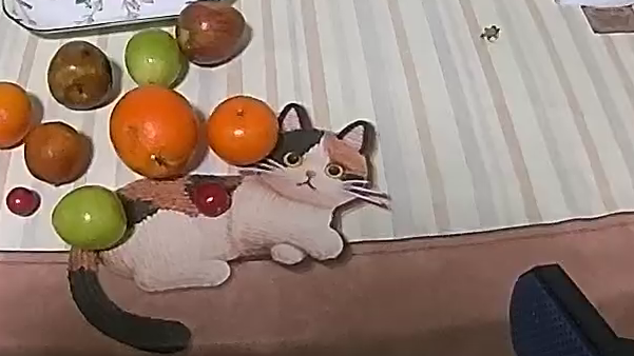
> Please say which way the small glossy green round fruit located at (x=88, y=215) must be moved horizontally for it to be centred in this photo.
Right.
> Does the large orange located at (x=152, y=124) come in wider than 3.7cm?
Yes.
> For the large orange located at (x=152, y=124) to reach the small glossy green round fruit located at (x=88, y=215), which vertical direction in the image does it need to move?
Down.
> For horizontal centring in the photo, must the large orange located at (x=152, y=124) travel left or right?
Right.
